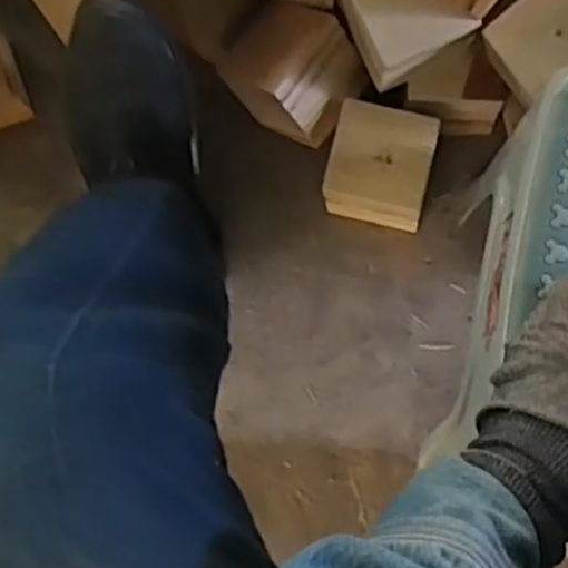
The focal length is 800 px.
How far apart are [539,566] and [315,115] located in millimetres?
538

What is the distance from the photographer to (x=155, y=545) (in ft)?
1.085

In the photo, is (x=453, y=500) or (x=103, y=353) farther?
(x=103, y=353)

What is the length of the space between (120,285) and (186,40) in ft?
1.392

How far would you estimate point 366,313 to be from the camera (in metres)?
0.822

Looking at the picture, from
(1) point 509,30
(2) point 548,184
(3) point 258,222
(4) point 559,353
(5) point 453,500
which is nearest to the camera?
(5) point 453,500

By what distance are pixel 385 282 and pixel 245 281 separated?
14.4cm

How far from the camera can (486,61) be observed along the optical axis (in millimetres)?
773

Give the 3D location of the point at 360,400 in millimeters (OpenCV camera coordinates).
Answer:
(77, 118, 793)

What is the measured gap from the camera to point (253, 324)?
0.825m

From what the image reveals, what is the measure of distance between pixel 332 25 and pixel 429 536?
568 millimetres

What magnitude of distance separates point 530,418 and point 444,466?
5.1 cm

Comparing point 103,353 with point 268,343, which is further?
point 268,343

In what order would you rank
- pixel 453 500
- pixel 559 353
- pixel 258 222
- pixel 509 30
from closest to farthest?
pixel 453 500 → pixel 559 353 → pixel 509 30 → pixel 258 222

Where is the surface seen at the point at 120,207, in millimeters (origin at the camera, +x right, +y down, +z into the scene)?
(-111, -51, 595)

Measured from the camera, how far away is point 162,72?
2.499 ft

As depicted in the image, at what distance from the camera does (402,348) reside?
2.633 ft

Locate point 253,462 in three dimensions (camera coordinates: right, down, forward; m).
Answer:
(-0.029, 0.179, 0.794)

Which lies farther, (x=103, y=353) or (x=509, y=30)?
(x=509, y=30)

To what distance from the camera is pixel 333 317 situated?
82.5 centimetres

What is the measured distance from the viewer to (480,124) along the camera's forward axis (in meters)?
0.826

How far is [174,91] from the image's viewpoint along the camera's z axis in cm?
77.2

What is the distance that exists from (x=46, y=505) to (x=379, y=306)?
545mm
